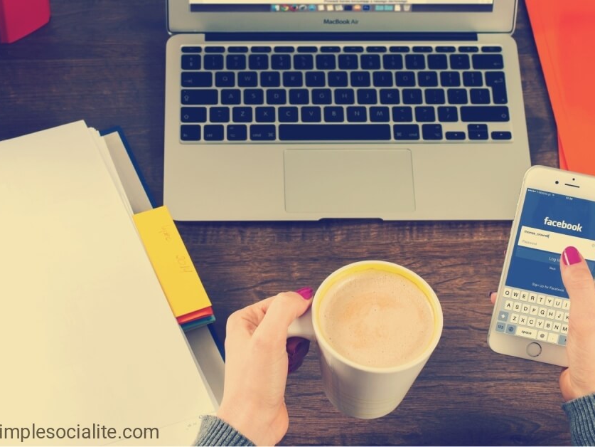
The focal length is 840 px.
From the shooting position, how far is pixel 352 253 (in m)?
0.94

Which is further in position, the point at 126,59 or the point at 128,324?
the point at 126,59

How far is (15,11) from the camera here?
1.03 meters

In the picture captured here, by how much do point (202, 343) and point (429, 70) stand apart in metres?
0.43

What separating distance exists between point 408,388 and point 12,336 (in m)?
0.39

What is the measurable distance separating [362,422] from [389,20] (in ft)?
1.60

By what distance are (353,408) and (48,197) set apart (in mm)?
390

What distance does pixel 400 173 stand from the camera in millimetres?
971

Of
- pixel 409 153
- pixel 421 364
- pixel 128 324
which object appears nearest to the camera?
pixel 421 364

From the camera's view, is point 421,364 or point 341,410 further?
point 341,410

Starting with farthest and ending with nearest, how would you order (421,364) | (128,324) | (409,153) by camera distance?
1. (409,153)
2. (128,324)
3. (421,364)

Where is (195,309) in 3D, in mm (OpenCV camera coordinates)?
(-104, 88, 848)

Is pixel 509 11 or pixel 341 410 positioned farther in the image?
pixel 509 11

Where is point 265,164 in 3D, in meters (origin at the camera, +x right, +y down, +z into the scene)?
(-0.04, -0.07, 0.97)

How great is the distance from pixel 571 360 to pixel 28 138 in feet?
2.02

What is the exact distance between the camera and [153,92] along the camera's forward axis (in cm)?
104

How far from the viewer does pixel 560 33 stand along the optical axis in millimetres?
1092

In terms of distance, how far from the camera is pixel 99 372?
804mm

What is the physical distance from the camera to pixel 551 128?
40.7 inches

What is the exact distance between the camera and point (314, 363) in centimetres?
88

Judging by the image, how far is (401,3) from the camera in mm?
1014

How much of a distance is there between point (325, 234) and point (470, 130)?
21 cm

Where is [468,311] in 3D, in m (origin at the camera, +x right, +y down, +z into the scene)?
(0.19, 0.10, 0.92)
